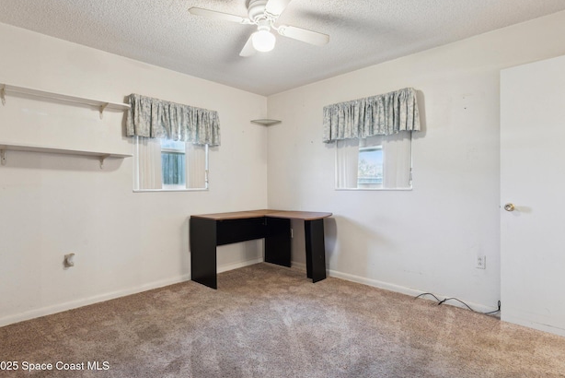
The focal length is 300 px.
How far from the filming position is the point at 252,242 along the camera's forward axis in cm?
430

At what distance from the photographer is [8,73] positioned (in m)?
2.42

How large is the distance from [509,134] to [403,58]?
1257mm

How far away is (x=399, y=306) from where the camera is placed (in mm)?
2772

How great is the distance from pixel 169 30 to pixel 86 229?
6.33ft

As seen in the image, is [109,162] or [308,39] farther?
[109,162]

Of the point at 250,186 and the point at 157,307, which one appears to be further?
the point at 250,186

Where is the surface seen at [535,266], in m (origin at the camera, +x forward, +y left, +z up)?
(2.32, -1.90, -0.58)

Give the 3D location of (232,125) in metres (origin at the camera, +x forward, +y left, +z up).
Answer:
(4.05, 0.67, 0.84)

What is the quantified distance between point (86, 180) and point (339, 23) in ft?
8.63

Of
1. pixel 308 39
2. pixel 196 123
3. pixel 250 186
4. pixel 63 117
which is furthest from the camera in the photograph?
pixel 250 186

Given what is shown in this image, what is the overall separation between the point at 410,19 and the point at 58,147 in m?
2.99

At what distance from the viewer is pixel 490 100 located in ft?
8.58

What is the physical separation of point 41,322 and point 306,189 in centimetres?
294

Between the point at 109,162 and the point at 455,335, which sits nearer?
the point at 455,335

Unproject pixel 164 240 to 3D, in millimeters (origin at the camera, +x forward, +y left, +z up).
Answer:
(3373, 1314, -566)

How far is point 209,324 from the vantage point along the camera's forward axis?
2404 mm

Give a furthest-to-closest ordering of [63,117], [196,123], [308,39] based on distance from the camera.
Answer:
1. [196,123]
2. [63,117]
3. [308,39]

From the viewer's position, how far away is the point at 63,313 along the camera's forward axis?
8.57 ft

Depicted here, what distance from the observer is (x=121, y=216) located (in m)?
3.04

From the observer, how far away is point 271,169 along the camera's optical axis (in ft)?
14.5

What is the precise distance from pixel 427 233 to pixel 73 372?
2965mm

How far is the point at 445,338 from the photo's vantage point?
2.19m
